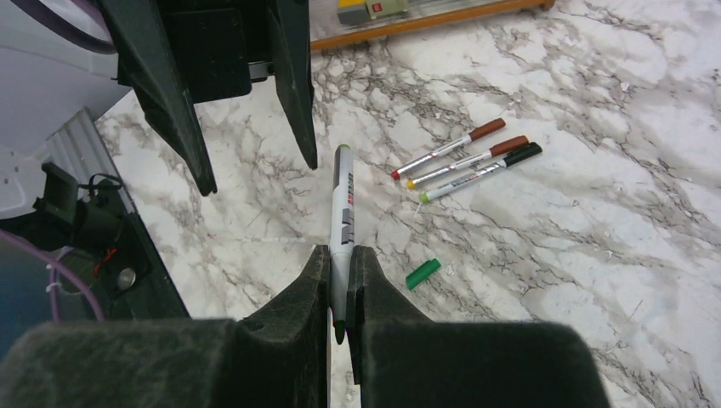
For the point at x=633, y=47 and the point at x=667, y=239, whose distance to the camera is larger?
Answer: the point at x=633, y=47
From where this photo was taken, how far away is the point at x=289, y=274? Roughly is fine. Don't use digits.
Answer: forty-four centimetres
Distance of the point at x=289, y=274 relative to the point at x=667, y=239? Roughly is fine. Don't use digits.
Answer: thirty-nine centimetres
The point at x=633, y=47 is how far from the point at x=508, y=15? Roughly is fine. Don't use digits.
Answer: fifteen centimetres
From where the camera sits, does the point at x=508, y=15 lie nearer than the point at x=568, y=261? (yes/no)
Answer: no
Depth check: is the point at x=662, y=129 in front of the point at x=673, y=388 from the camera's point of view? (yes/no)
Answer: no
